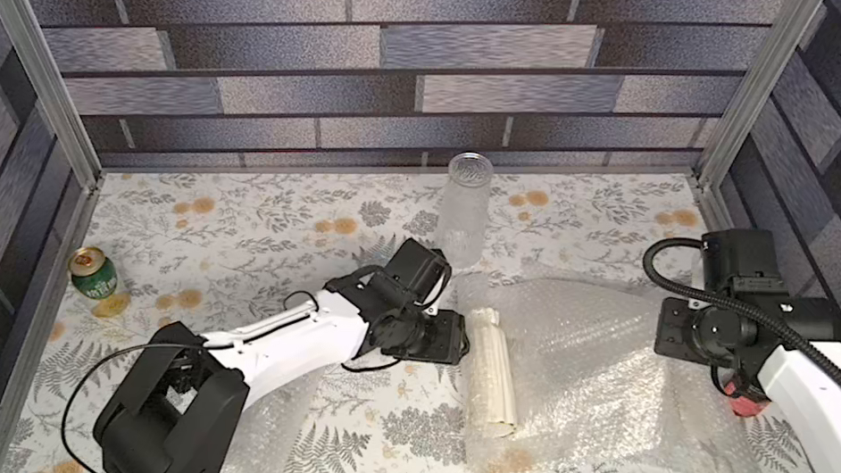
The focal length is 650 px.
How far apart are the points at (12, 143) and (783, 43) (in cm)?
123.2
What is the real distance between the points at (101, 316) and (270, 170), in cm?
41.4
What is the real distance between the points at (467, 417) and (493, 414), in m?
0.035
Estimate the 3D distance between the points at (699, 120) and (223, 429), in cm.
106.9
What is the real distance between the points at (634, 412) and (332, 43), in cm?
71.7
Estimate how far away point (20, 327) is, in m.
1.047
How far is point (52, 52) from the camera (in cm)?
106.9
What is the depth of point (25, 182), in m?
1.055
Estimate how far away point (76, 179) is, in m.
1.245
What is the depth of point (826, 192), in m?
0.966
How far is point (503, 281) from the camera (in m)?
1.073
